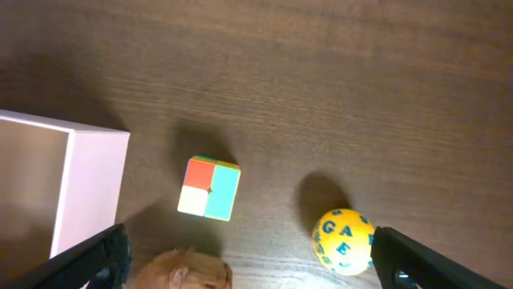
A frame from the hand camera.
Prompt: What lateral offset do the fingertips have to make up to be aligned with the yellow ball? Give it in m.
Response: 0.085 metres to the right

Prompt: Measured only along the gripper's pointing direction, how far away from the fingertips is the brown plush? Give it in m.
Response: Approx. 0.094 metres

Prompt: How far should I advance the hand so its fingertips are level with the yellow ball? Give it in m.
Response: Approx. 0.120 metres

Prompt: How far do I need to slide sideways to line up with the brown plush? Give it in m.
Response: 0.066 metres to the left

